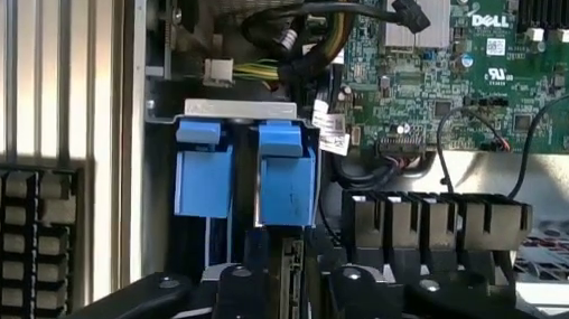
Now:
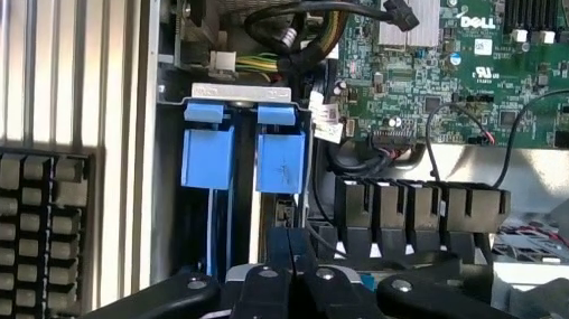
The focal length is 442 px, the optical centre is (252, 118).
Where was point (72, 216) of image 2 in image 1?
[59, 236]
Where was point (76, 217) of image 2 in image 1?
[64, 236]
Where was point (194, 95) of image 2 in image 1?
[187, 113]
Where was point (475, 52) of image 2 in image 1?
[487, 52]
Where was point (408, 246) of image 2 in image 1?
[422, 267]
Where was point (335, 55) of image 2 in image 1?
[340, 60]
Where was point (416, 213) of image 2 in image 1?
[430, 230]
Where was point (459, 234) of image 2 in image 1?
[478, 253]
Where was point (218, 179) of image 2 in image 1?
[216, 207]
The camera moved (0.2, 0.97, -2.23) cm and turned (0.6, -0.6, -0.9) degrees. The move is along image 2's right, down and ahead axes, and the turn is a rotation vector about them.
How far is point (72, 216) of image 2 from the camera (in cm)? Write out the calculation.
In image 1: (59, 236)
Lens distortion: small
Corrected for the turn = (59, 236) rotated by (-0.6, 0.6, 0.9) degrees = (62, 237)
Disparity in y = 237 − 216 = 21 px
Pixels from centre = 237 − 118 = 119 px
Depth = (focal length × move down − pixels from centre × move ahead) ÷ disparity = (442 × 0.97 − 119 × (-2.23)) ÷ 21 = (428.74 − (-265.37)) ÷ 21 = 694.11 ÷ 21 = 33.1 cm
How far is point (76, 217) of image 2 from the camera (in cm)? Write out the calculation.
In image 1: (64, 236)
Lens distortion: small
Corrected for the turn = (64, 236) rotated by (-0.6, 0.6, 0.9) degrees = (67, 238)
Disparity in y = 238 − 217 = 21 px
Pixels from centre = 238 − 118 = 120 px
Depth = (focal length × move down − pixels from centre × move ahead) ÷ disparity = (442 × 0.97 − 120 × (-2.23)) ÷ 21 = (428.74 − (-267.6)) ÷ 21 = 696.34 ÷ 21 = 33.2 cm
